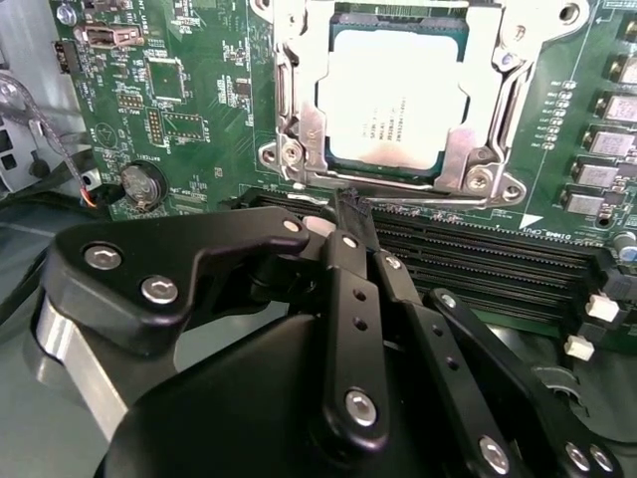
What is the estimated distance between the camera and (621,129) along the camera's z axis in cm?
11.7

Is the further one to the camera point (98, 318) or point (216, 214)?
point (216, 214)

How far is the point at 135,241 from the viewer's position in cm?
8.3

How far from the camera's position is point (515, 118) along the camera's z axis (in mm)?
124

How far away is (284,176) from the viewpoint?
0.529ft

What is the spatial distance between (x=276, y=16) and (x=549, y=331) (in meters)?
0.162

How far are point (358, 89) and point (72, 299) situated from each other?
0.340ft

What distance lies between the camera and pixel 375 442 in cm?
6.1

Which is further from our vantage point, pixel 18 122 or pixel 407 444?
pixel 18 122

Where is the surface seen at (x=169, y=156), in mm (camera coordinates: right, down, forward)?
(-68, -36, 181)

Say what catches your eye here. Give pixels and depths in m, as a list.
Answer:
- thin metal lever [284,92]: 0.141 m
- cpu cover [300,123]: 0.145 m

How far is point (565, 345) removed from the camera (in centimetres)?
14.7

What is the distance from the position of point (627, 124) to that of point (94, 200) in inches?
8.36

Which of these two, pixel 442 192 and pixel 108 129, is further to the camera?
pixel 108 129

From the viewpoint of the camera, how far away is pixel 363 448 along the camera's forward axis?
6.0cm

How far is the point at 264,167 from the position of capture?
0.550ft

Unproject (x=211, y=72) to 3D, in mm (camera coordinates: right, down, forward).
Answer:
(-41, -64, 153)

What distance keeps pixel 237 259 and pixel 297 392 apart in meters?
0.041
